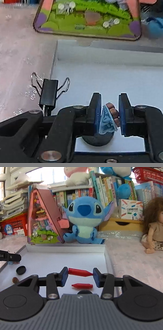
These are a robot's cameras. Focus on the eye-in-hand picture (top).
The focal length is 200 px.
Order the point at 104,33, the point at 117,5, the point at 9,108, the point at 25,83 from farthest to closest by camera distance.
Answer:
the point at 104,33
the point at 117,5
the point at 25,83
the point at 9,108

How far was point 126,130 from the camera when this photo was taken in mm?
100

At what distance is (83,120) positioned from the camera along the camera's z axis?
10.1 cm

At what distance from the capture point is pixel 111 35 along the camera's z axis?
33.0 centimetres

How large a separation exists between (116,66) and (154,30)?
9.6 cm

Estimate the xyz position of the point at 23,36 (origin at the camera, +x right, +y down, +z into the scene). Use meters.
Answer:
(-0.095, -0.070, 0.310)

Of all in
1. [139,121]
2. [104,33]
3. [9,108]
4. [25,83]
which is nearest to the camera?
[139,121]

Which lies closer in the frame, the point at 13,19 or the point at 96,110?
the point at 96,110

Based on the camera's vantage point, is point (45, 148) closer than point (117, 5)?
Yes

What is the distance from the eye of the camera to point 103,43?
0.880 ft

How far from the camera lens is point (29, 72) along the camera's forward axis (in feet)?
0.841

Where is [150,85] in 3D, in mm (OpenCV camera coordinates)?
(91, 7, 256)

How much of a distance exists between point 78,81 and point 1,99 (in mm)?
97

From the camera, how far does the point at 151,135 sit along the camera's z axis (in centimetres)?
7.5

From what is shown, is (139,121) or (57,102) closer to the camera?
(139,121)

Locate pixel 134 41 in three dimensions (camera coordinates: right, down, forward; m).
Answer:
(0.091, -0.067, 0.331)

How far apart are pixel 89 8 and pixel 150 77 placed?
0.142 meters

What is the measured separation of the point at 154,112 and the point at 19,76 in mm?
193

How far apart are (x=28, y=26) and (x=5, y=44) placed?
0.199 feet

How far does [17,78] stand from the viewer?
9.69 inches

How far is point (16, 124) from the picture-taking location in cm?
9.0

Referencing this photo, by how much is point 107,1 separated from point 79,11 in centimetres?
4.7

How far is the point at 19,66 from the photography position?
26.2 centimetres
